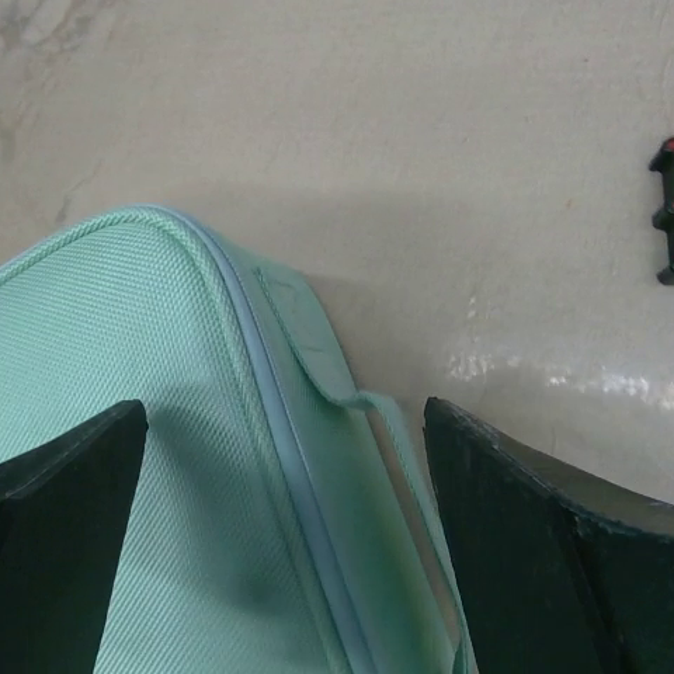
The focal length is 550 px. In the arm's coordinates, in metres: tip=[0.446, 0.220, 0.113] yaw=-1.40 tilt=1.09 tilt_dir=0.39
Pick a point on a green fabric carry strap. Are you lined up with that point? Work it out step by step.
Green fabric carry strap: pixel (298, 329)
Spot straight below the gripper: (281, 412)
Error right in the picture: about -0.006 m, ignoring height (the point only appears right of the landing spot because of the viewpoint)
Error up in the picture: about 0.028 m
Picture right, in the arm's axes = (cos(yaw), sin(yaw)) = (cos(-1.40), sin(-1.40)) = (0.170, -0.985)
Picture up, in the arm's axes = (-sin(yaw), cos(yaw)) = (0.985, 0.170)
Move = error right * picture right + error up * picture up = -0.006 * (0.170, -0.985) + 0.028 * (0.985, 0.170) = (0.027, 0.011) m
Target = tip + move = (0.446, 0.220) + (0.027, 0.011) = (0.473, 0.231) m
Length of the move = sqrt(0.027^2 + 0.011^2) = 0.029 m
Lined up (within 0.02 m)? 0.029 >= 0.02, so no
